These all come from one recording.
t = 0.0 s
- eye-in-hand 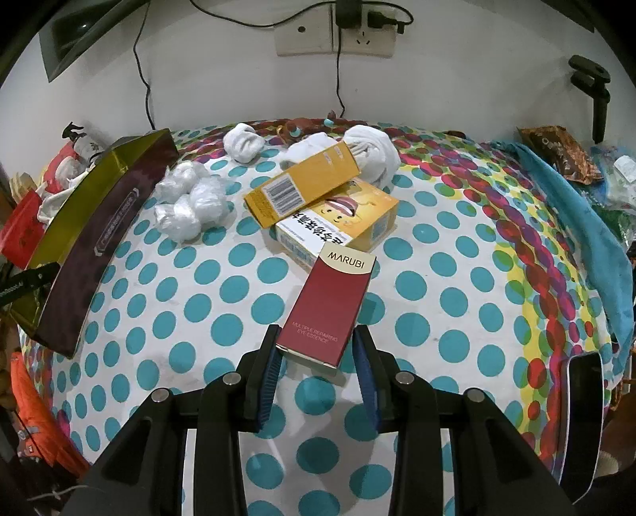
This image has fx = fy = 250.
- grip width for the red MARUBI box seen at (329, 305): 0.028 metres.
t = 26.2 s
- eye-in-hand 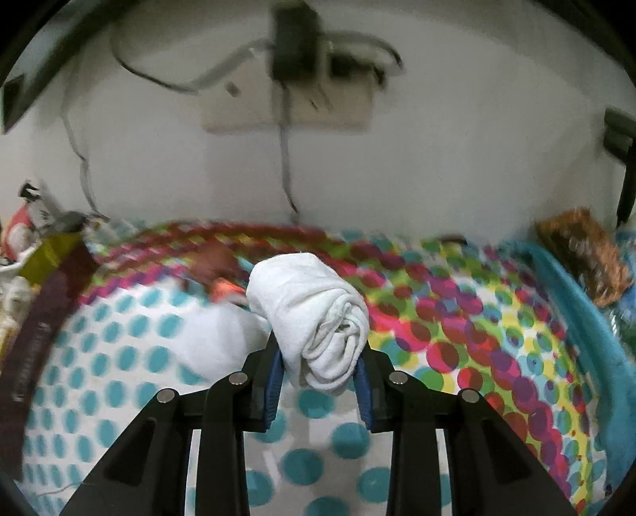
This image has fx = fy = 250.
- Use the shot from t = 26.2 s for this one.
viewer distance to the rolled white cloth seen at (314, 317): 0.092 metres.
